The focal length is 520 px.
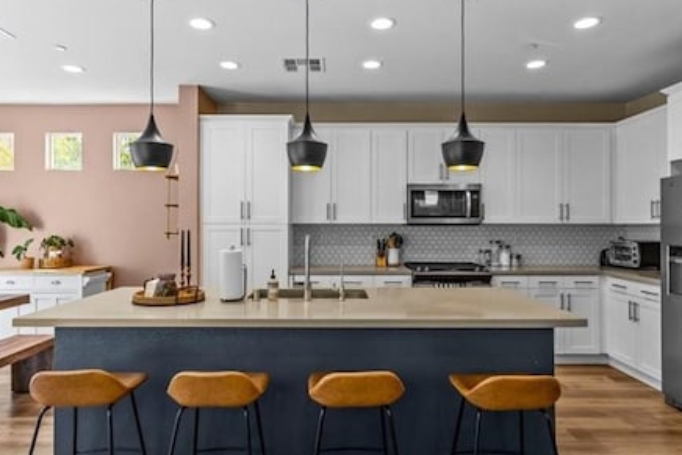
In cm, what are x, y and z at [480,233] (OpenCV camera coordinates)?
(153, 7, 580)

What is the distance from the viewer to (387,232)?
5753 mm

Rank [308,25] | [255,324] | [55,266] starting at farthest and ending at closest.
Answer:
[55,266]
[308,25]
[255,324]

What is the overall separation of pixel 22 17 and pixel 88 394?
2.53 m

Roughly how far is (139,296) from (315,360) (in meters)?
1.06

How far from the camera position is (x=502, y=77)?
4778 mm

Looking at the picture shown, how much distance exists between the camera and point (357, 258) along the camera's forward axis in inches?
226

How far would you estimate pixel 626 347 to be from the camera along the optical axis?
483 cm

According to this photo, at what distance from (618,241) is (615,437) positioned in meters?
2.52

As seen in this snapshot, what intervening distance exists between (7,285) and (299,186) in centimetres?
314

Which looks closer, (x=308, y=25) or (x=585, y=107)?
(x=308, y=25)

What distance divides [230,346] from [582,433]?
2.41 meters

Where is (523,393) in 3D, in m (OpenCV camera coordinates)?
(0.77, 0.70, 2.25)

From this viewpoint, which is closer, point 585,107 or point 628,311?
point 628,311

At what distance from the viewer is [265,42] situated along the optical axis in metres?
3.81

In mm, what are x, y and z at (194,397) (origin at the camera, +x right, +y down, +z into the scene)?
(-641, 744, 2242)

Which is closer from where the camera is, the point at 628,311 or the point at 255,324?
the point at 255,324

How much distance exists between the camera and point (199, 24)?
11.2 feet

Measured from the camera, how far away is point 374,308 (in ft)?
9.26

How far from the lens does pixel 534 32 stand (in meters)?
3.68

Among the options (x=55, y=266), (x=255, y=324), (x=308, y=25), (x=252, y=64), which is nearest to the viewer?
(x=255, y=324)

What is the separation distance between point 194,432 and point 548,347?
189 centimetres

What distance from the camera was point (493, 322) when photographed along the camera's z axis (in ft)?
8.41
